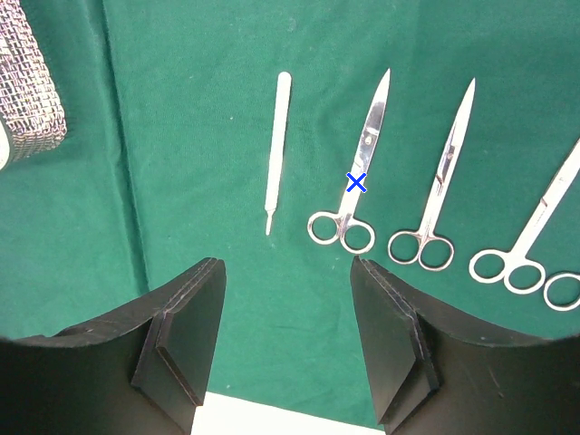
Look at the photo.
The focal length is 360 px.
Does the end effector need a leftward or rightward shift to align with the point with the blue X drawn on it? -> right
